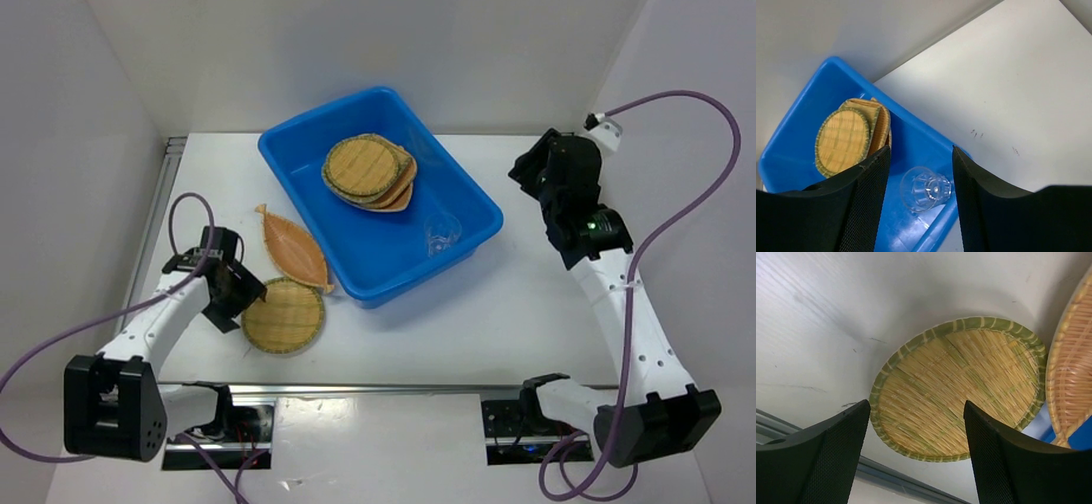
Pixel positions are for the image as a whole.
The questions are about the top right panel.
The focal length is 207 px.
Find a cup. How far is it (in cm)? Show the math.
Pixel: (925, 187)
Edge pixels: (916, 166), (932, 207)
Apparent size = √((932 - 916)² + (207 - 166)²) = 44 px
Physical size ≈ 8.2 cm
Depth = focal length × physical size / apparent size = 207 × 8.2 / 44 = 38.6 cm
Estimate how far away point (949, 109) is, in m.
0.506
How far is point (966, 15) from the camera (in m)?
0.561
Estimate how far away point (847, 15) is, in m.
0.462
